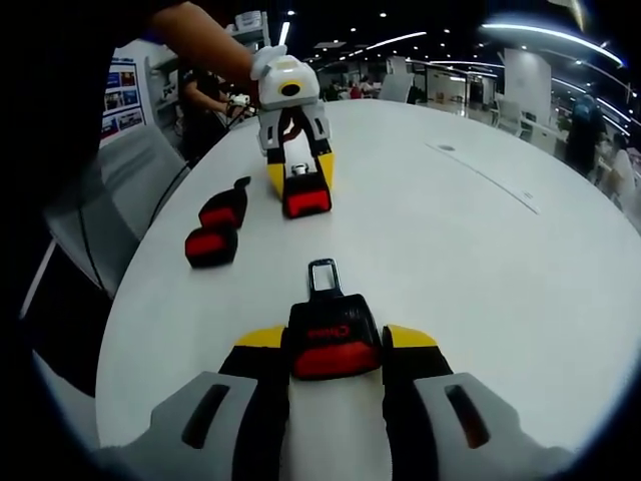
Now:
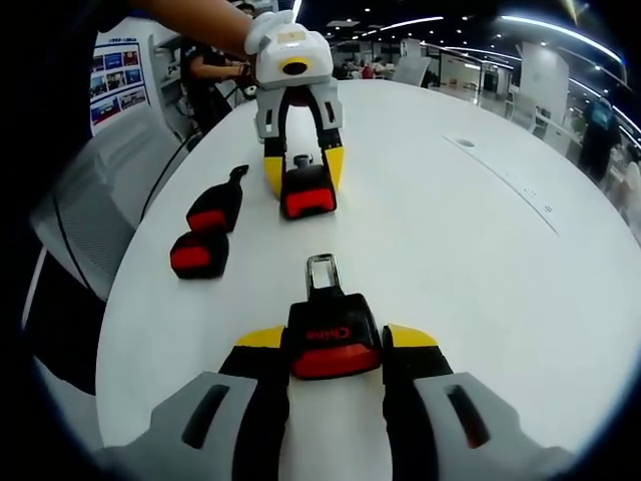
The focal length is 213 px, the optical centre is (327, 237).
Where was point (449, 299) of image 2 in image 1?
[440, 269]
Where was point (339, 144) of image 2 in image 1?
[328, 151]
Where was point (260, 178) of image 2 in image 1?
[263, 184]
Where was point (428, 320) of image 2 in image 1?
[423, 286]
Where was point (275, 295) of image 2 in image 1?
[282, 275]
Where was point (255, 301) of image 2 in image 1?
[264, 281]
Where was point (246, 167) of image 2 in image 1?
[249, 178]
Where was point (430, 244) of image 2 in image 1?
[418, 228]
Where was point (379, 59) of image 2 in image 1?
[366, 79]
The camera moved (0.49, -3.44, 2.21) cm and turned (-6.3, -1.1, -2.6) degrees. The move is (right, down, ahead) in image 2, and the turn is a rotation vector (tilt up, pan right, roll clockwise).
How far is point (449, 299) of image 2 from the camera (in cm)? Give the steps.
Match in image 1: (440, 269)
Lens distortion: too large to triangulate
Estimated depth ≈ 14.3 cm
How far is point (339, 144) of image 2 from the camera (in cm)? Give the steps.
Match in image 1: (328, 151)
Lens distortion: small
Corrected for the turn = (328, 151) rotated by (6.3, 1.1, 2.6) degrees = (337, 123)
Disparity in y = 123 - 144 = -21 px
Pixels from centre = 123 - 237 = -114 px
Depth = (focal length * move down - pixels from centre * move ahead) / disparity = (213 * (-3.44) - (-114) * 2.21) / (-21) = (-732.72 - (-251.94)) / (-21) = -480.78 / (-21) = 22.9 cm
